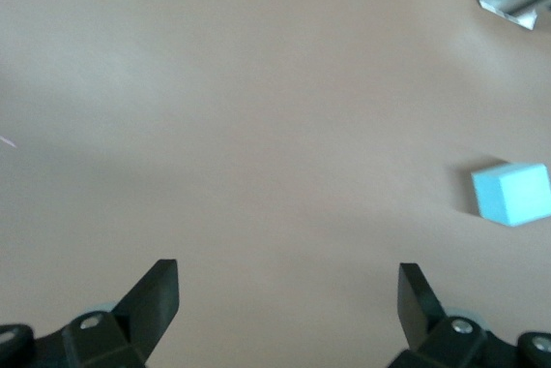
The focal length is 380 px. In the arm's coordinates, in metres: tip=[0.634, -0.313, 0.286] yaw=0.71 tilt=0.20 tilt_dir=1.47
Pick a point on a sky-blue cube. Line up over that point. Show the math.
Sky-blue cube: pixel (514, 194)
Where the gripper would land: (269, 204)
Gap right in the image ≈ 0.275 m
Gap up in the image ≈ 0.009 m
Image right, in the arm's axes = (cos(yaw), sin(yaw)) = (cos(0.71), sin(0.71)) = (0.758, 0.652)
Image up, in the arm's axes = (-sin(yaw), cos(yaw)) = (-0.652, 0.758)
Move = gap right × image right + gap up × image up = 0.275 × (0.758, 0.652) + 0.009 × (-0.652, 0.758) = (0.203, 0.186) m
New position = tip + move = (0.634, -0.313) + (0.203, 0.186) = (0.837, -0.127) m
Distance to move = √(0.203² + 0.186²) = 0.275 m
Already lined up (within 0.02 m)? 0.275 ≥ 0.02, so no
